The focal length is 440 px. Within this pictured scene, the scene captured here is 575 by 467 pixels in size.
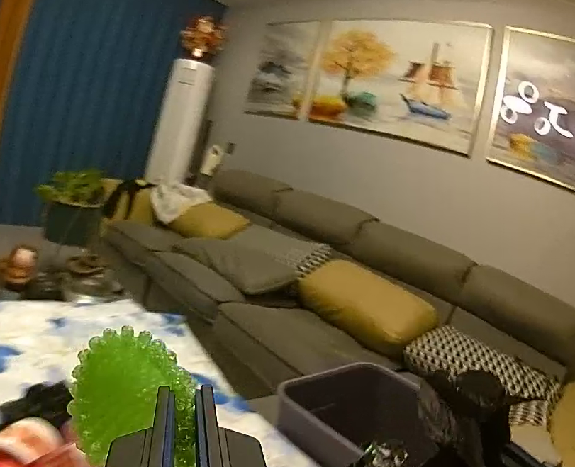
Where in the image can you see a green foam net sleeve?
[124,392]

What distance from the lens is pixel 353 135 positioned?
102.01 inches

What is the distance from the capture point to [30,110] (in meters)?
2.653

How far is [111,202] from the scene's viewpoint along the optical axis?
2648mm

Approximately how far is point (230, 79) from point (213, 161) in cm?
73.0

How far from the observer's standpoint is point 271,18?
319.0 cm

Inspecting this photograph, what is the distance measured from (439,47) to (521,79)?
52.3 centimetres

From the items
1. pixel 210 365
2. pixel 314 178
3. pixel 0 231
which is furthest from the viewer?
pixel 314 178

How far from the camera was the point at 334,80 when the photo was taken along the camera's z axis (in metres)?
2.726

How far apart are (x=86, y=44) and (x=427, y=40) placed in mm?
2383

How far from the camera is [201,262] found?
212.9 centimetres

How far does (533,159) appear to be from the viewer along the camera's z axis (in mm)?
1847

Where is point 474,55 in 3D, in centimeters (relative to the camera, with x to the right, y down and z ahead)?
(106.8, -98.2, 207.5)

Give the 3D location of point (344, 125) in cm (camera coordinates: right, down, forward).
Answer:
(37.3, -67.8, 264.9)

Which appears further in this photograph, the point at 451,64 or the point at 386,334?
the point at 451,64

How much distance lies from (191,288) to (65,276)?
3.077 ft

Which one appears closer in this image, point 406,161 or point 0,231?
point 0,231

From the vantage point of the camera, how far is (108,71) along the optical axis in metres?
3.009
